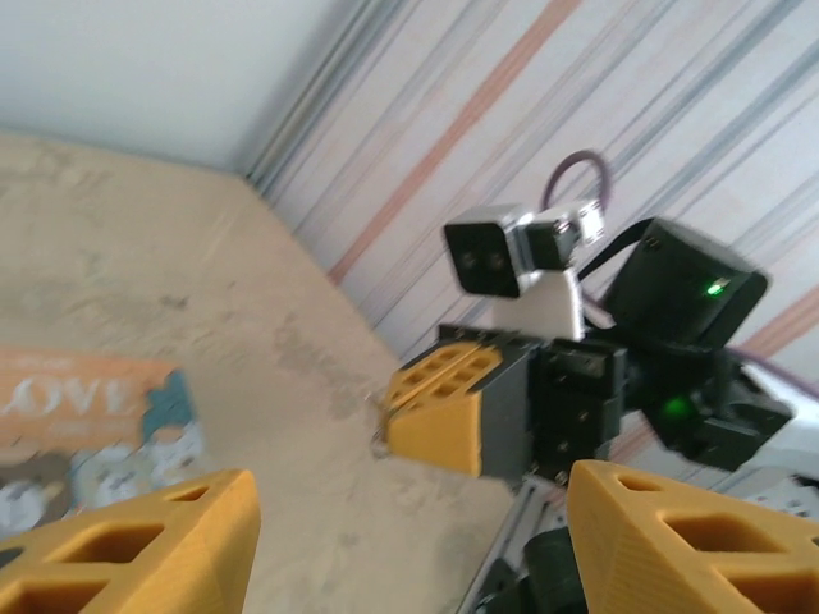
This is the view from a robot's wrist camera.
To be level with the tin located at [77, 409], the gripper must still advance 176 mm.
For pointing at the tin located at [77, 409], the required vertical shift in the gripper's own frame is down.
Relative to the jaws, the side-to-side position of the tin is 208 mm left.
